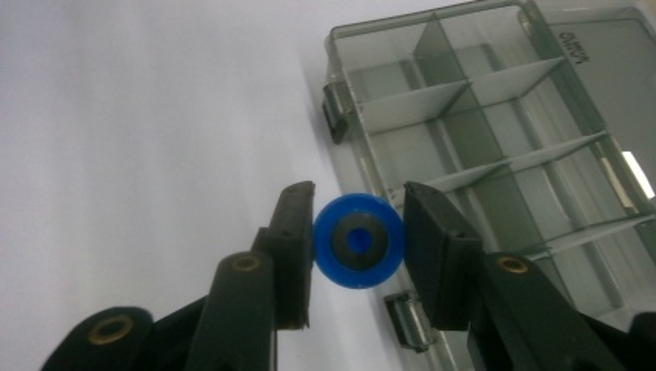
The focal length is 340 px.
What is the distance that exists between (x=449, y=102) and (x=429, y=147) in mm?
30

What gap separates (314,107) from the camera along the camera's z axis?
0.213 meters

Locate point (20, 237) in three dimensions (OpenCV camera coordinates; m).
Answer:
(-0.160, 0.027, 0.174)

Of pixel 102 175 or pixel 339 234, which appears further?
pixel 102 175

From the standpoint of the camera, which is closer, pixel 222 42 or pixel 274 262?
pixel 274 262

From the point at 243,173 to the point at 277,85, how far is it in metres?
0.063

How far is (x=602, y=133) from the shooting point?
17.8cm

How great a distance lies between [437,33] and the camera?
0.636 feet

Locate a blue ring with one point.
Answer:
(358, 240)

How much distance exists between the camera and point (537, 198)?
20.8cm

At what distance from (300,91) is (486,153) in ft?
0.383

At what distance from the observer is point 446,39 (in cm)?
18.8

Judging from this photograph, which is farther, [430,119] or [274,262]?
[430,119]

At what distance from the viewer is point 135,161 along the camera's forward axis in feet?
0.631

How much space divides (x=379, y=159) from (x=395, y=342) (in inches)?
4.05

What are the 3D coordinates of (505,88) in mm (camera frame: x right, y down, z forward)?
(109, -59, 206)

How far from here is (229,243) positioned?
0.184m

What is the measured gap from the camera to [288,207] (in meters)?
0.084
